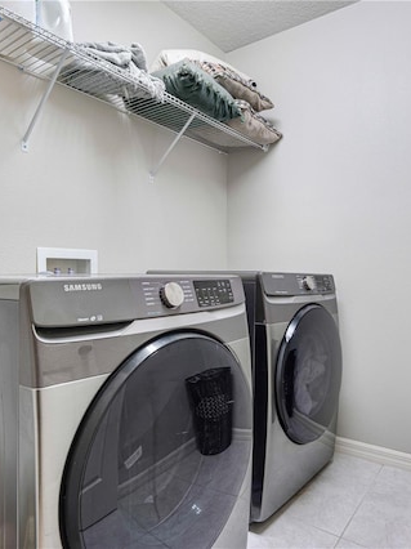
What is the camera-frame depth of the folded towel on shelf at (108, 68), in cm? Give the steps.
Opposite edges: (63, 76), (165, 86)
Real size across the line of sight ≈ 37.1 cm
Size in pixels = √((165 − 63)² + (86 − 76)²) = 102 px
Focal length ≈ 370 px
Distance from the camera = focal length × real size ÷ size in pixels = 370 × 37.1 ÷ 102 = 134.6 cm
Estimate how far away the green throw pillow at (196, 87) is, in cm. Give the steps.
Opposite edges: (163, 68), (238, 117)
Real size across the line of sight ≈ 36.9 cm
Size in pixels = √((238 − 163)² + (117 − 68)²) = 90 px
Distance from the camera = focal length × real size ÷ size in pixels = 370 × 36.9 ÷ 90 = 151.7 cm
